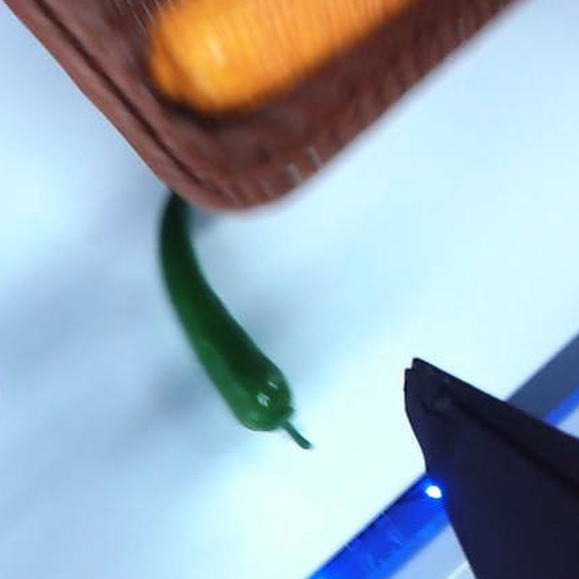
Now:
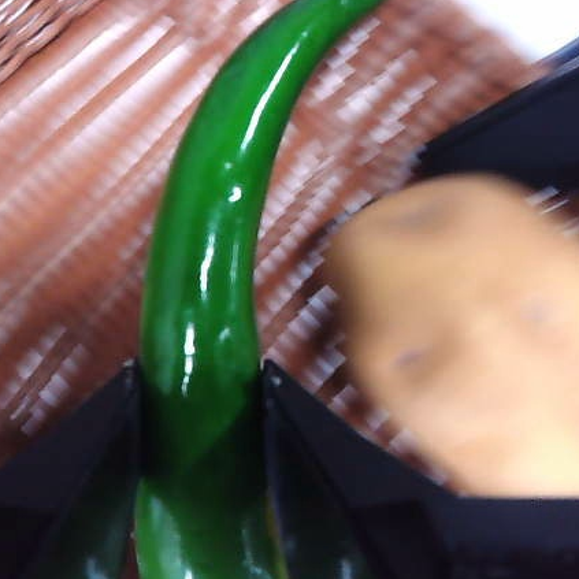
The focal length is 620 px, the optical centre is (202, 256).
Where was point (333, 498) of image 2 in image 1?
on the gripper
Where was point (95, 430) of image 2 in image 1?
on the gripper
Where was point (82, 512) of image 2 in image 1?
on the gripper
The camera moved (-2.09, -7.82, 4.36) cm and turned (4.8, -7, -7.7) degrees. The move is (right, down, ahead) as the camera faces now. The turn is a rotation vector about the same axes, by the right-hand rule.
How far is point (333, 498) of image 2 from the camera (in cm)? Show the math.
Match in image 1: it moves with the camera, so can't triangulate
Depth ~ 8.7 cm
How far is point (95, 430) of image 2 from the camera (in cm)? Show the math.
Match in image 1: it moves with the camera, so can't triangulate
Depth ~ 10.6 cm
